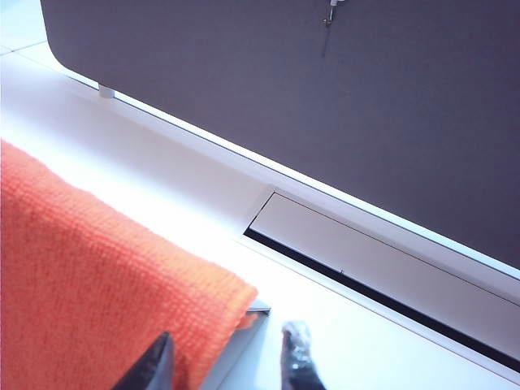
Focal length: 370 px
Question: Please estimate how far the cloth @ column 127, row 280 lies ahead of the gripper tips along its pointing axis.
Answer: Looks like 0.022 meters.

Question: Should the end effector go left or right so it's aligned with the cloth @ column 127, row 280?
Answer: Left, judging by the image.

